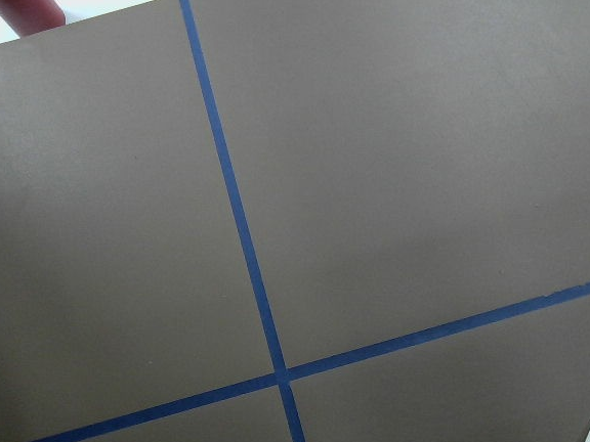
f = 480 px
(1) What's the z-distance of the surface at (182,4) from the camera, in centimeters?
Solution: 49.6
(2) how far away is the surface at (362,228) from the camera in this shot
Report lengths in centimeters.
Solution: 42.7
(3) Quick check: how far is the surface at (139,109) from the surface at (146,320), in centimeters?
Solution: 20.5
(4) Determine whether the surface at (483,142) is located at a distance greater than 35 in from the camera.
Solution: nope
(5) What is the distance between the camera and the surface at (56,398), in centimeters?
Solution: 39.7
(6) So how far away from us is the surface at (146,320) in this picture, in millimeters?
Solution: 412
